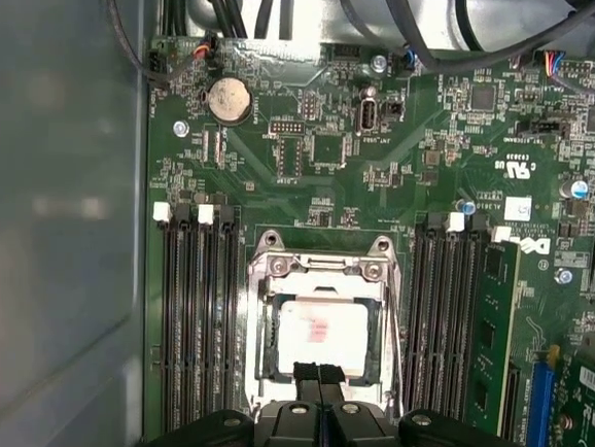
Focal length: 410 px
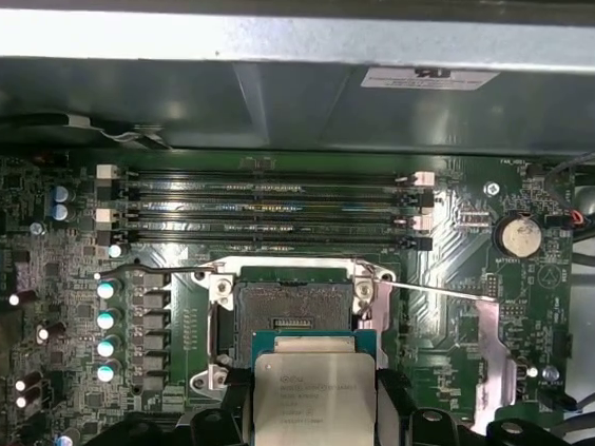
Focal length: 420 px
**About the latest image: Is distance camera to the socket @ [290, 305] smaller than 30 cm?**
Yes.

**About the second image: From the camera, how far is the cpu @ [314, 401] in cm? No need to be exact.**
Along the camera's viewing axis, the cpu @ [314, 401] is 14 cm out.

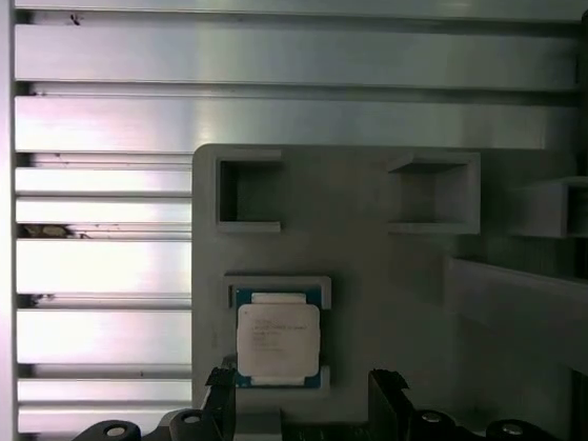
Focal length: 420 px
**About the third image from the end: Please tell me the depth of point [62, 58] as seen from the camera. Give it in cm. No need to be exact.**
From the lens, point [62, 58] is about 13 cm away.

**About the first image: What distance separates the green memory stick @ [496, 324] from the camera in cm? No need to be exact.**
From where the picture was taken, the green memory stick @ [496, 324] is about 19 cm away.

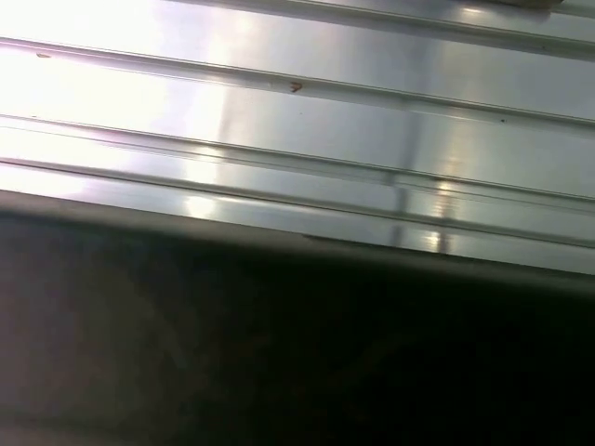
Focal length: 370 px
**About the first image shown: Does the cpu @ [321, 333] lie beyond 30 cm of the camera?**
No.

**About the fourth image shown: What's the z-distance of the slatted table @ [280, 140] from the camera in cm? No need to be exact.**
Along the camera's viewing axis, the slatted table @ [280, 140] is 20 cm out.

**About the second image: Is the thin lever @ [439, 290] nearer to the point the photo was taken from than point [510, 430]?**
No.

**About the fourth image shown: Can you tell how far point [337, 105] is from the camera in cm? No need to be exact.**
The z-distance from the camera to point [337, 105] is 20 cm.

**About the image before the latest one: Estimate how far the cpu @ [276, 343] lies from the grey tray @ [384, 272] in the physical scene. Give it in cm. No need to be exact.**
The Euclidean distance from the grey tray @ [384, 272] to the cpu @ [276, 343] measures 7 cm.

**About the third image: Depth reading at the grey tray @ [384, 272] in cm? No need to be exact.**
The grey tray @ [384, 272] appears at a camera distance of 23 cm.

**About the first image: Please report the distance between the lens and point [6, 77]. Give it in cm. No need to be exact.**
Point [6, 77] is at a depth of 10 cm.

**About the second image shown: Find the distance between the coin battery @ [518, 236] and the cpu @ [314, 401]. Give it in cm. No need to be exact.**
The straight-line distance between the coin battery @ [518, 236] and the cpu @ [314, 401] is 14 cm.

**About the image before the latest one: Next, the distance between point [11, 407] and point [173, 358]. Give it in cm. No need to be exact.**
The actual distance between point [11, 407] and point [173, 358] is close to 10 cm.

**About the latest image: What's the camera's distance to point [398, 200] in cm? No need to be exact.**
The photo places point [398, 200] at a depth of 20 cm.

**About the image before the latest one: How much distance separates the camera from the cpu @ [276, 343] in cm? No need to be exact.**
The camera is separated from the cpu @ [276, 343] by 21 cm.

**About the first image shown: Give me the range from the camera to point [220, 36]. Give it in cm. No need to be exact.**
Point [220, 36] is at a depth of 21 cm.

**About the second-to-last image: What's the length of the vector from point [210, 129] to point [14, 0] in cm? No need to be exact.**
The real-world distance between point [210, 129] and point [14, 0] is approximately 13 cm.

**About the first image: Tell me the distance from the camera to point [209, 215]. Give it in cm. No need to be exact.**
The distance from the camera to point [209, 215] is 19 cm.

